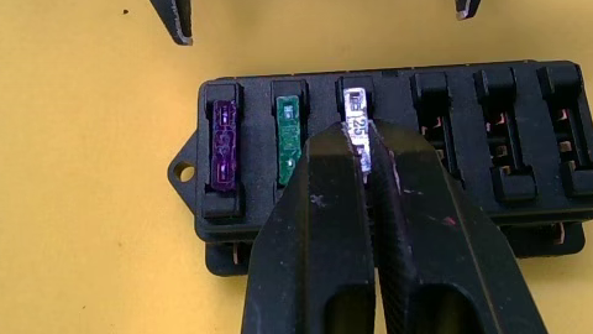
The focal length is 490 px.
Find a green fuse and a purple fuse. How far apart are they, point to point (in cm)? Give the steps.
Green fuse: at (287, 140), depth ≈ 11.0 cm
Purple fuse: at (225, 152), depth ≈ 10.9 cm
Gap in the image plane ≈ 1.4 cm
Depth gap = 11.0 − 10.9 = 0.1 cm
Total distance = √(gap in the image plane² + depth gap²) = √(1.4² + 0.1²) = 1.4 cm
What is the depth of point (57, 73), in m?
0.145
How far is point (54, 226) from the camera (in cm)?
13.1
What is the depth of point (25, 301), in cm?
12.5
